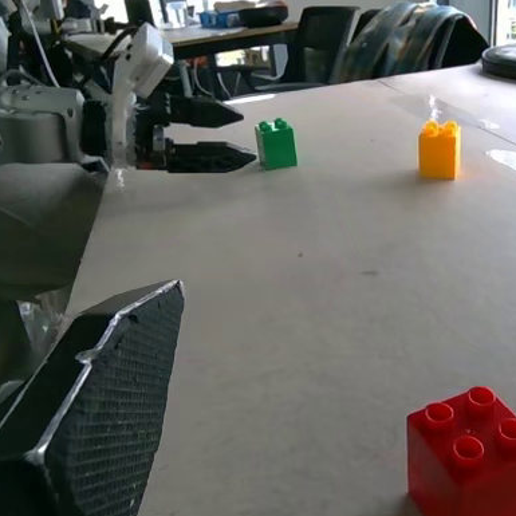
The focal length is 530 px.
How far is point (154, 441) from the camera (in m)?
0.085
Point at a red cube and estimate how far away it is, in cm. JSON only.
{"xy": [477, 463], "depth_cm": 14.5}
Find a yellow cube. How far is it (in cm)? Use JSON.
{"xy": [438, 138], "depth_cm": 41.3}
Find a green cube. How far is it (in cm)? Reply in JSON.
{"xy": [278, 154], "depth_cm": 48.9}
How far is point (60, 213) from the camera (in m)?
0.656
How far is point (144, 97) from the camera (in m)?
0.440
